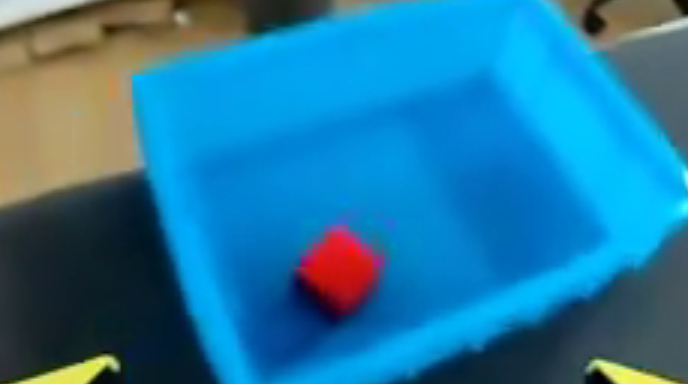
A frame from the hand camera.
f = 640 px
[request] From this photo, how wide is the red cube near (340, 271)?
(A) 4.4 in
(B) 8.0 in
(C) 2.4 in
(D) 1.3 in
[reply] (D) 1.3 in
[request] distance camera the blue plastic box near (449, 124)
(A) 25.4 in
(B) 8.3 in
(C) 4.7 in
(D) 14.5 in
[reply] (D) 14.5 in
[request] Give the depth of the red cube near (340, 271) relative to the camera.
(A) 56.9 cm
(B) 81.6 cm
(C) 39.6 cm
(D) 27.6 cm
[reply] (D) 27.6 cm
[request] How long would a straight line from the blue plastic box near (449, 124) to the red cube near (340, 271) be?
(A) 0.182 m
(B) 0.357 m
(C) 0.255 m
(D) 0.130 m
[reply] (D) 0.130 m
